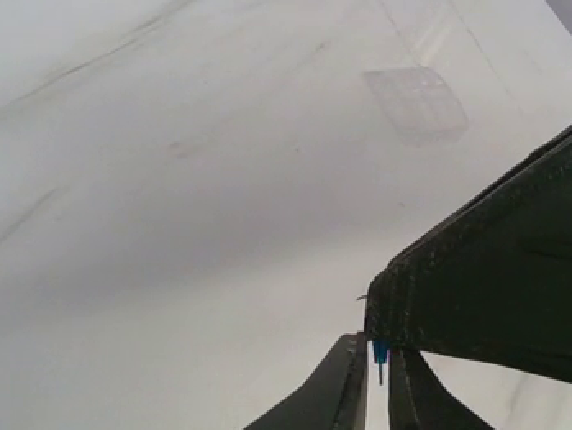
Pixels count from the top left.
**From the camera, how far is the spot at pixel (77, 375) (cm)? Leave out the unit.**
26.5

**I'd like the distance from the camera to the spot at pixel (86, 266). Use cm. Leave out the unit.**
29.4

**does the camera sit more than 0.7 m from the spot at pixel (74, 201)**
No

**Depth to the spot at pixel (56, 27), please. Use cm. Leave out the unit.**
37.3

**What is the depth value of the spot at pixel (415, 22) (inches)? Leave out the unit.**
20.8

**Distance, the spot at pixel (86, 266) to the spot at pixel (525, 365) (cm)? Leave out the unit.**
22.5

